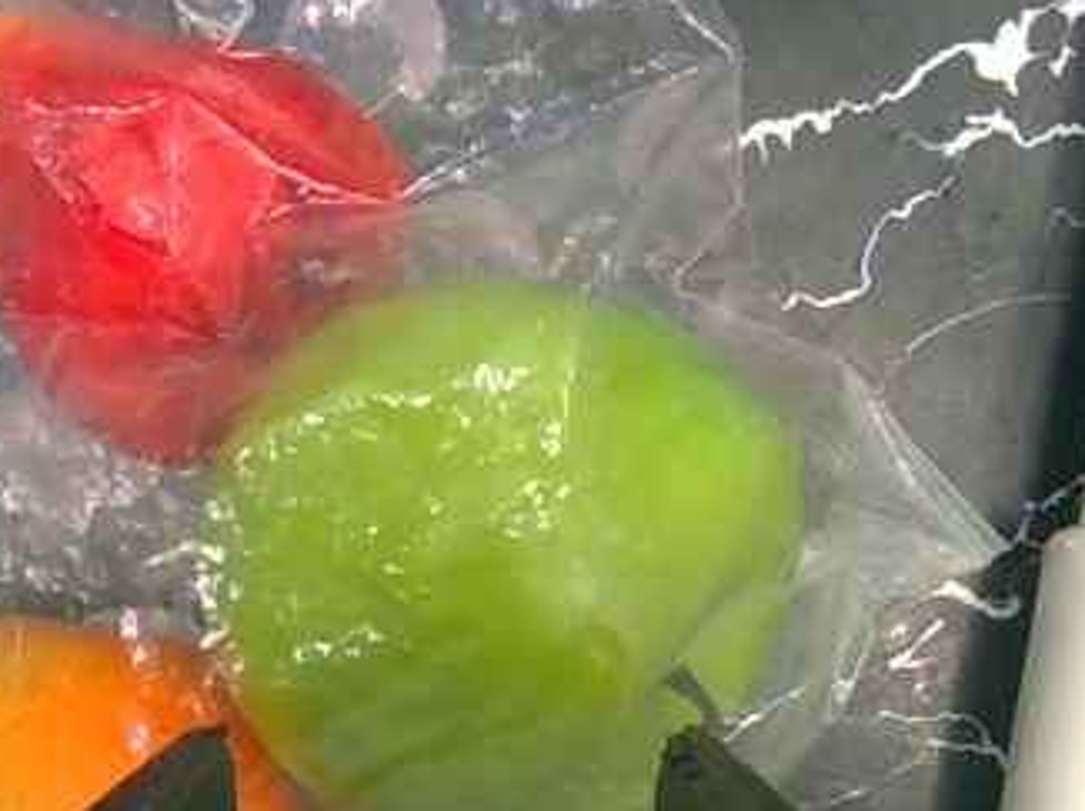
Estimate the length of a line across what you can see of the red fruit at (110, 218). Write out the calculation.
Actual size ≈ 5.0 cm
Endpoints: (3, 317), (285, 61)
Size in the image = √((285 - 3)² + (317 - 61)²) = 381 px
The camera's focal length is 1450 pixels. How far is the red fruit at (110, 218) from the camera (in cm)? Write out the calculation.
Distance = focal length · actual size / size in the image = 1450 · 5.0 / 381 = 19.0 cm
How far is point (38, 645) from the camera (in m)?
0.20
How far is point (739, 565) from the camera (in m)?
0.17
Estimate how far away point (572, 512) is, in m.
0.15
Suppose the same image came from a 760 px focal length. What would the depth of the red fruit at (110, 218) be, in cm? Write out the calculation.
Distance = focal length · actual size / size in the image = 760 · 5.0 / 381 = 10.0 cm
